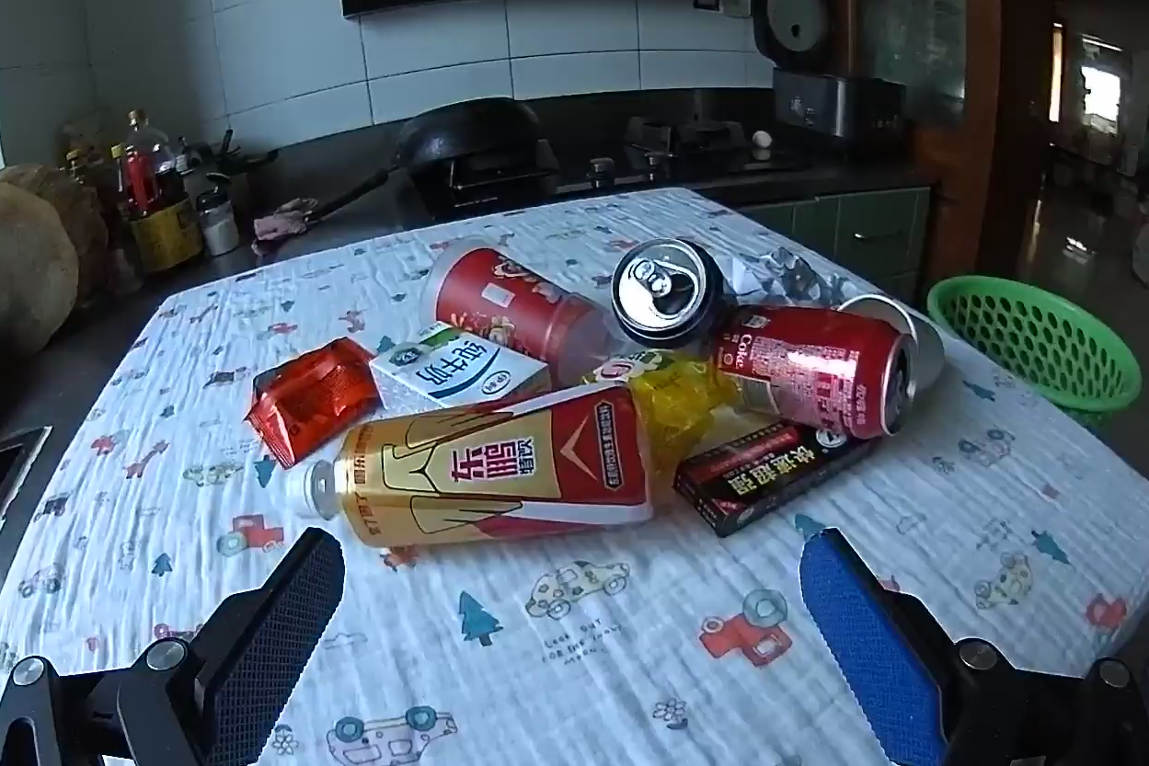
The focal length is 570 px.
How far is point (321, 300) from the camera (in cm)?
56.8
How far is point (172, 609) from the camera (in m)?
0.237
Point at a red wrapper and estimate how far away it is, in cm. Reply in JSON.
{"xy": [319, 392], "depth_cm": 38.0}
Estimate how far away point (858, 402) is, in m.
0.258
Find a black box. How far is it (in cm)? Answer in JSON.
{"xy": [759, 471], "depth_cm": 28.0}
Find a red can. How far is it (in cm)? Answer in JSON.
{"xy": [815, 367], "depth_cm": 27.4}
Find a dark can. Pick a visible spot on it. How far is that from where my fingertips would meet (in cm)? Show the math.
Where the fingertips would meet: pixel (571, 521), depth ≈ 13.1 cm
Dark can: pixel (672, 296), depth ≈ 30.2 cm
Forward = object depth - fingertip depth = 30.2 - 13.1 = 17.1 cm
Right of the fingertips ≈ 5.4 cm
Down from the fingertips ≈ -7.6 cm
Distance = √(forward² + right² + down²) = √(17.1² + 5.4² + (-7.6)²) = 19.5 cm
